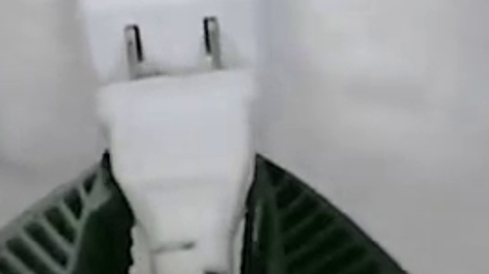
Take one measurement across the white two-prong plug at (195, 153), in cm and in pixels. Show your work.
True size ≈ 2.0 cm
Edge pixels: (112, 162), (252, 148)
Size in pixels = sqrt((252 - 112)^2 + (162 - 148)^2) = 141 px
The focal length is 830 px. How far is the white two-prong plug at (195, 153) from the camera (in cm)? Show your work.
Depth = focal length * true size / size in pixels = 830 * 2.0 / 141 = 11.8 cm
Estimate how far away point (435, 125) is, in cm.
14.3
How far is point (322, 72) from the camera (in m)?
0.143
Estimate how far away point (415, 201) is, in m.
0.151
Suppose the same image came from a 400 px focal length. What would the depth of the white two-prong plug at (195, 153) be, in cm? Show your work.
Depth = focal length * true size / size in pixels = 400 * 2.0 / 141 = 5.7 cm
